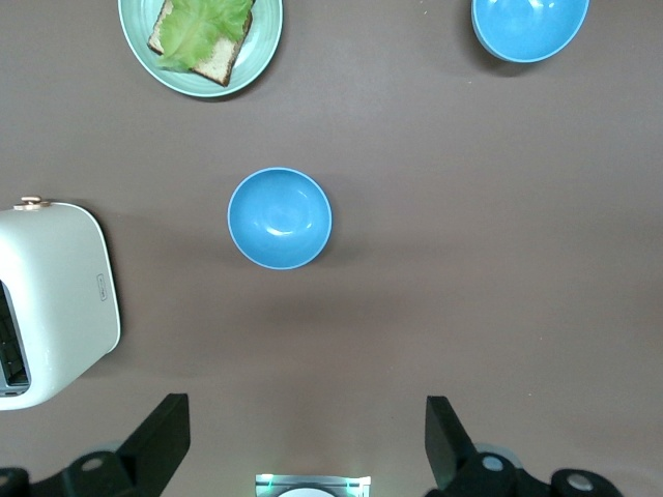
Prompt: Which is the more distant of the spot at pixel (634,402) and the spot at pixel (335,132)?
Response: the spot at pixel (634,402)

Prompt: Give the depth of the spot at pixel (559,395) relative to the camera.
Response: roughly 645 millimeters

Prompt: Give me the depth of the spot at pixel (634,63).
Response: roughly 521 millimeters

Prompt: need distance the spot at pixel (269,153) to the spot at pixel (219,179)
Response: roughly 80 millimeters

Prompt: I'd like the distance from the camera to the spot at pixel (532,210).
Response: roughly 569 millimeters

